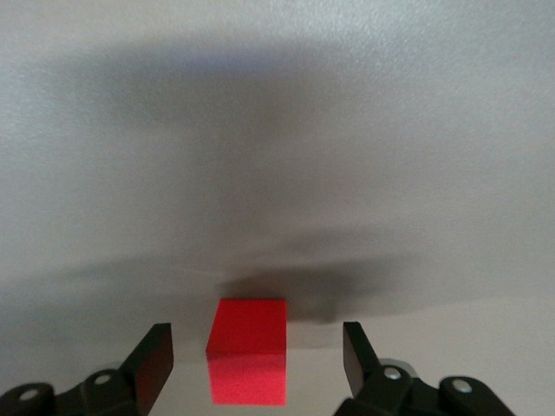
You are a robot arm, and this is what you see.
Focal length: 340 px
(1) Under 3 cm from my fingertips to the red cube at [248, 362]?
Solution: yes
